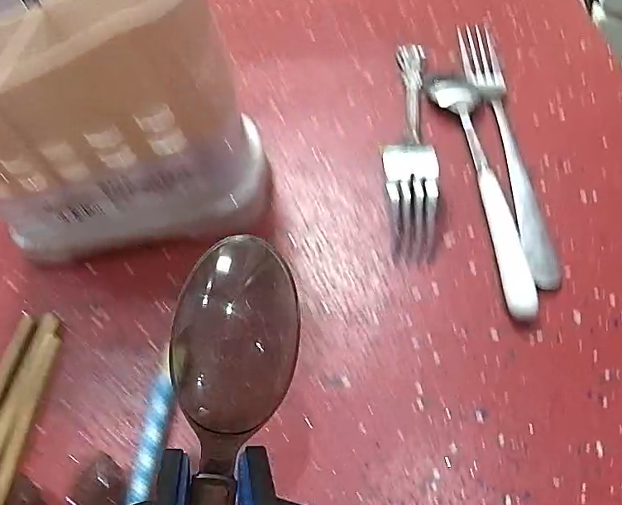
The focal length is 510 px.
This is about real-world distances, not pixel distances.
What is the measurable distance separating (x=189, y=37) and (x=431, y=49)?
0.206 m

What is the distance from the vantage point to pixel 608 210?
25.1 centimetres

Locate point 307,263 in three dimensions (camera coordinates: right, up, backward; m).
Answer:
(-0.002, -0.005, -0.261)

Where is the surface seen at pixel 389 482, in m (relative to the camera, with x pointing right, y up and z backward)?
(0.035, -0.091, -0.191)

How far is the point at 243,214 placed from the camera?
28.5 centimetres

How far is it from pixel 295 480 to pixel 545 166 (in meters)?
0.220

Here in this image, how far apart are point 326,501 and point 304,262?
119 mm

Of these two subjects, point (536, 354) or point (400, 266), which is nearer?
point (536, 354)

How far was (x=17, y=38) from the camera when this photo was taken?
23.1 cm

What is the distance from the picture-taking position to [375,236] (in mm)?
264

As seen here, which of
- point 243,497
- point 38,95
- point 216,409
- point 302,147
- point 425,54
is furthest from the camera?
point 425,54

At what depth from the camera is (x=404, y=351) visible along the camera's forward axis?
0.225 metres

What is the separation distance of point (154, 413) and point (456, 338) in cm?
14.6

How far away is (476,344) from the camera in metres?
0.221

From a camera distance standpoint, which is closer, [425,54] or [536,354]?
[536,354]

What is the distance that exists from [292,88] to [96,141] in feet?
0.539

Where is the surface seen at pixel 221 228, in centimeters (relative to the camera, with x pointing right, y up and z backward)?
(-5.0, 1.4, -28.4)

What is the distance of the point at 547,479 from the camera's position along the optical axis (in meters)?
0.181

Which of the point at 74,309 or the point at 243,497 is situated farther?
the point at 74,309

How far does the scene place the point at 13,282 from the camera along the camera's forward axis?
29.0cm

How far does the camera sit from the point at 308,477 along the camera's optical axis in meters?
0.197

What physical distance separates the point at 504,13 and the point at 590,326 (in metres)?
0.288

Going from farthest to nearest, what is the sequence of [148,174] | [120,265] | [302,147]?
1. [302,147]
2. [120,265]
3. [148,174]
